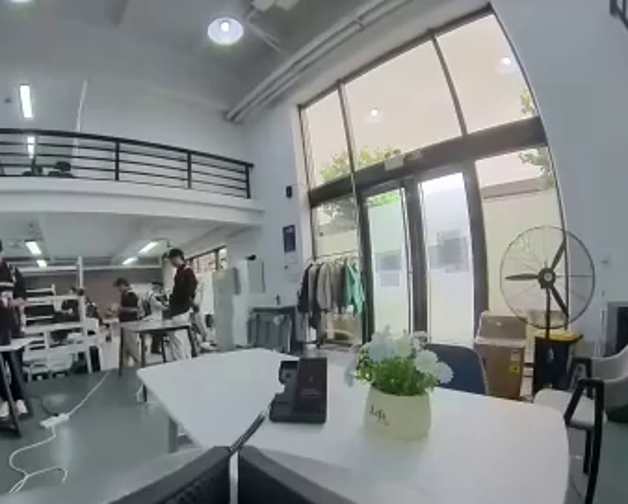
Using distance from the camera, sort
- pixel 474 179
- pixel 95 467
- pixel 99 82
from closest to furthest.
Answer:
pixel 95 467 < pixel 474 179 < pixel 99 82

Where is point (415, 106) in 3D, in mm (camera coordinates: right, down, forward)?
(1474, -2049, 3976)

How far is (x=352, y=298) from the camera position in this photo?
3905 mm

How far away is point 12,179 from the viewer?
245.0 centimetres

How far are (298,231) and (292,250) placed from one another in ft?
1.094

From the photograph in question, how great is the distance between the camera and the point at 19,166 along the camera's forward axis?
8.784ft

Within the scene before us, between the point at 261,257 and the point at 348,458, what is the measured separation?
5227 mm

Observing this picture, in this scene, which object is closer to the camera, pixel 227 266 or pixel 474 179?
pixel 474 179

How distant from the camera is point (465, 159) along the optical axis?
3483 millimetres

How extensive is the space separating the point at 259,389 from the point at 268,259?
15.428 feet

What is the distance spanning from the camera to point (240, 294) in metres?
5.264

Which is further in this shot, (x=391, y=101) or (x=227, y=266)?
(x=227, y=266)

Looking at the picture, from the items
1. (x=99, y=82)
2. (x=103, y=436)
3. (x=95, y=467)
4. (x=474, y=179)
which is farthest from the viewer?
(x=99, y=82)

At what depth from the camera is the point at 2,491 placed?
1.775 ft

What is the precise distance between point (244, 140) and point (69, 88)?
3.723 m

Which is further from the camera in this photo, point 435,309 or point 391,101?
point 391,101

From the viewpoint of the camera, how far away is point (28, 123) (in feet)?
12.438

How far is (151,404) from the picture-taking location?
2.119 meters

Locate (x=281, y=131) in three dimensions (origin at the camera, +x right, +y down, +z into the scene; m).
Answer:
(-0.546, -2.326, 5.376)

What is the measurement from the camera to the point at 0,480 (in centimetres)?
60.5

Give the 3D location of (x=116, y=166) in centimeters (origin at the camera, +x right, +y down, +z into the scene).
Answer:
(-305.3, -153.2, 381.7)

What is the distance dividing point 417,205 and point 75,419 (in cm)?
461.7

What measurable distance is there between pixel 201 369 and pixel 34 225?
5409mm
